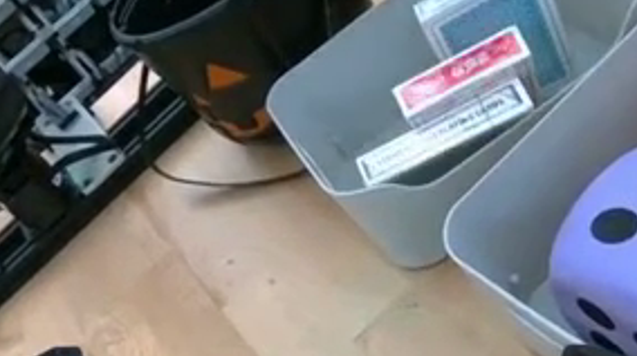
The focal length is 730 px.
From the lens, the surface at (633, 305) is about 26cm away.
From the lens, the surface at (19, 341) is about 57cm away.
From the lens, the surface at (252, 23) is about 46cm away.
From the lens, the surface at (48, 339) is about 55cm away.
